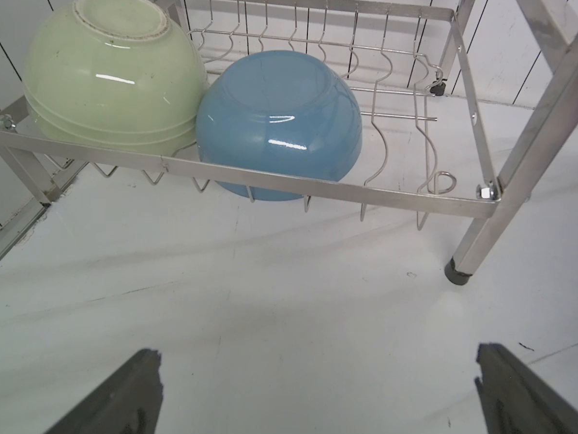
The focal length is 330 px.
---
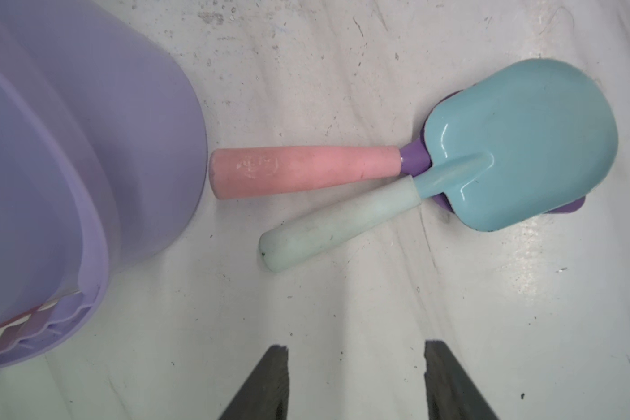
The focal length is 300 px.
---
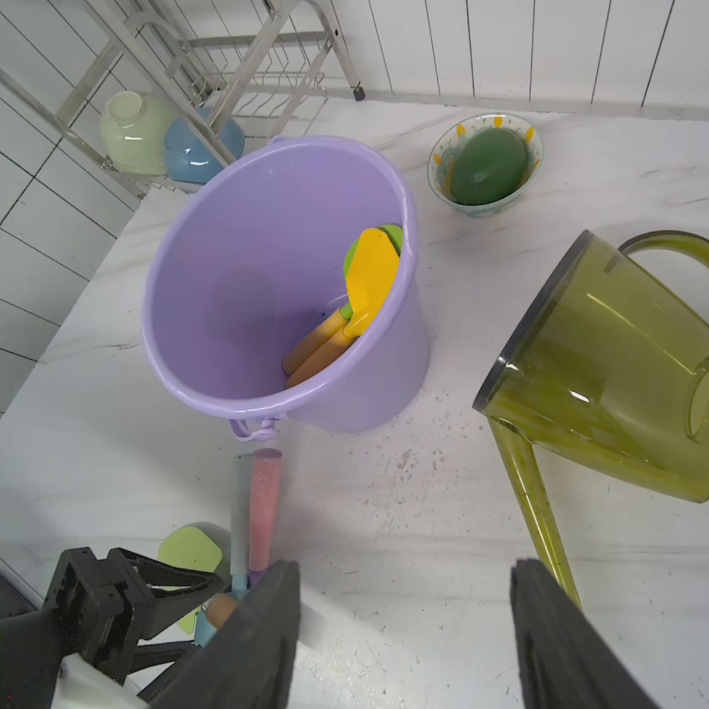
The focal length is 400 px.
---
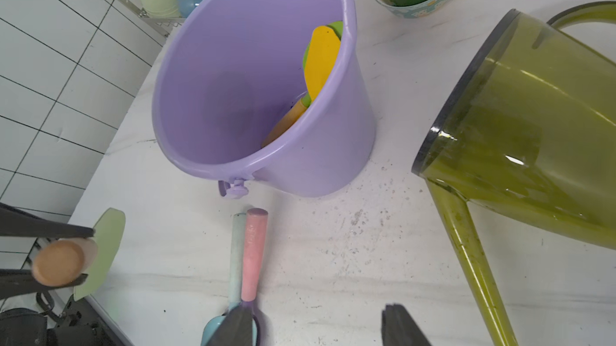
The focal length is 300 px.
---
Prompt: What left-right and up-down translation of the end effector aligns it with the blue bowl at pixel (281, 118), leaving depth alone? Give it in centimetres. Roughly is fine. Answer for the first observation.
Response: left 1 cm, then up 3 cm

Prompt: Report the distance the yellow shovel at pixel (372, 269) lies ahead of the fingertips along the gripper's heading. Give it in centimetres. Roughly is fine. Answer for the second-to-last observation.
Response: 25 cm

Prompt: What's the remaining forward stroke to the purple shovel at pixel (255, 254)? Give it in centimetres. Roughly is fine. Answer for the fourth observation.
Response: 20 cm

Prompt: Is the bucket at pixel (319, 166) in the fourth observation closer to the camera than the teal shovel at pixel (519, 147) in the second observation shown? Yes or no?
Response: no

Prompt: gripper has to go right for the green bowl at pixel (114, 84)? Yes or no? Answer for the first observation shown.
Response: no

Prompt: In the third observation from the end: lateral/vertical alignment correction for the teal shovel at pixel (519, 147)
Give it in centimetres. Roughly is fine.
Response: right 9 cm, then up 3 cm

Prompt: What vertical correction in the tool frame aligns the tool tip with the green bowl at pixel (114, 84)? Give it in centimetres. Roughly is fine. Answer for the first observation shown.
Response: up 5 cm

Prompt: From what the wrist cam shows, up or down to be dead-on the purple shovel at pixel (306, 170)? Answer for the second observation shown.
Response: up

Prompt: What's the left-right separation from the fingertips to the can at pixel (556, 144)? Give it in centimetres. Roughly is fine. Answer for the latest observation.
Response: right 17 cm

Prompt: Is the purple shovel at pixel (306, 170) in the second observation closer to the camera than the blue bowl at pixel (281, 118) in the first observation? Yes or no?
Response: yes

